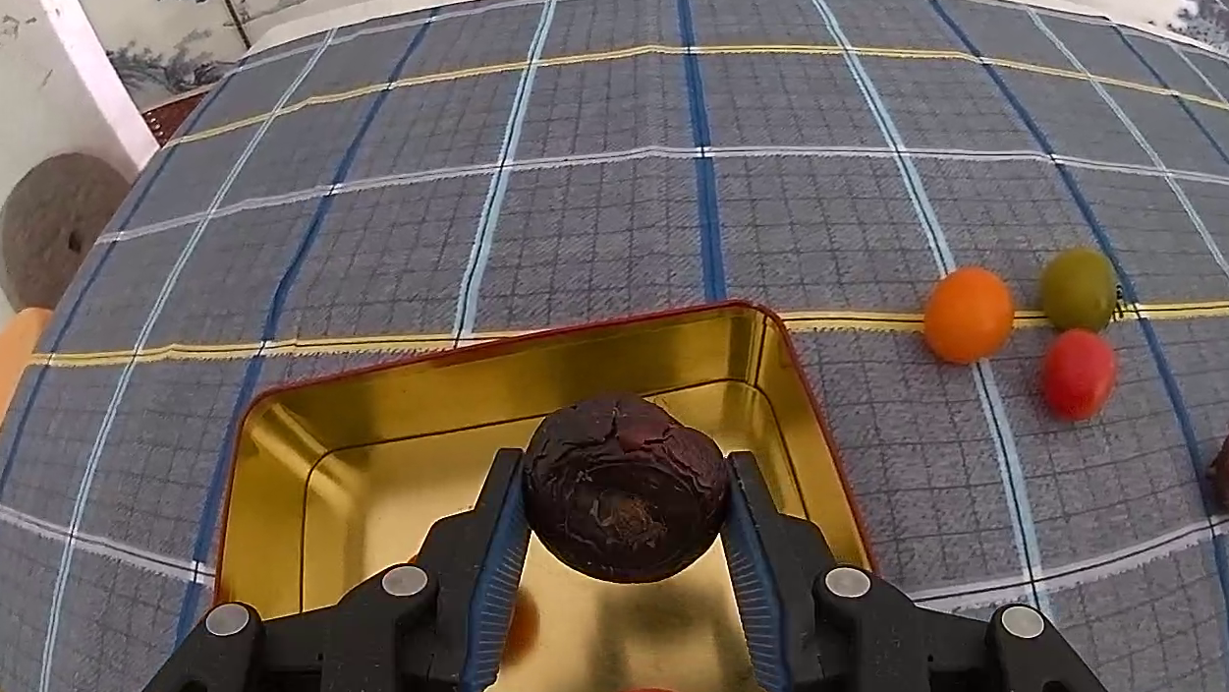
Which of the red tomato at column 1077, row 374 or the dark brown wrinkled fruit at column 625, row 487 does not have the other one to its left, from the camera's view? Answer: the dark brown wrinkled fruit
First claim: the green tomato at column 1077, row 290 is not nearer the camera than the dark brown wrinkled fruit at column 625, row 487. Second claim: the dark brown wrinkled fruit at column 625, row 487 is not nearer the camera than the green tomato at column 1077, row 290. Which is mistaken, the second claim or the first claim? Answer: the second claim
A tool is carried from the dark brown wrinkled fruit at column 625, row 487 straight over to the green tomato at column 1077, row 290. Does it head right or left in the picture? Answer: right
